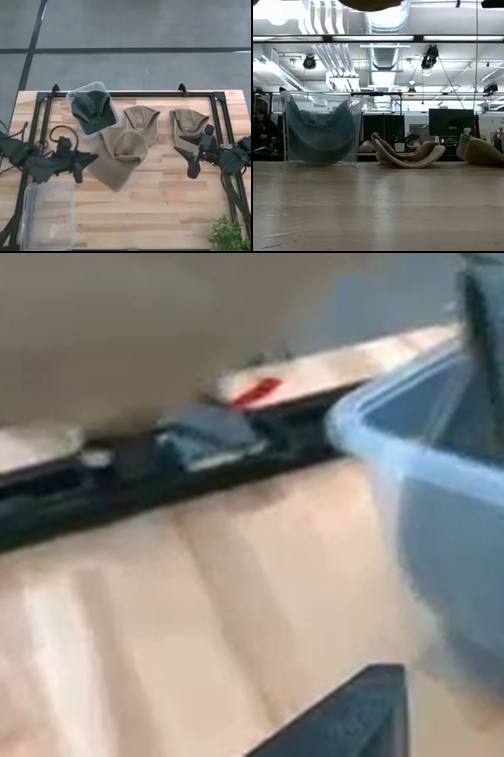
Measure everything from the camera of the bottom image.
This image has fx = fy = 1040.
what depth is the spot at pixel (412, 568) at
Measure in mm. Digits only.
505
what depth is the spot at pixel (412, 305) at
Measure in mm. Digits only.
3391
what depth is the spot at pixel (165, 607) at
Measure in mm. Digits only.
645
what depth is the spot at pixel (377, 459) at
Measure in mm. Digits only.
463
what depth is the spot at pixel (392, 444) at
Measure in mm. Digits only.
456
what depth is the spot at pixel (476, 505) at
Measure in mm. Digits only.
435
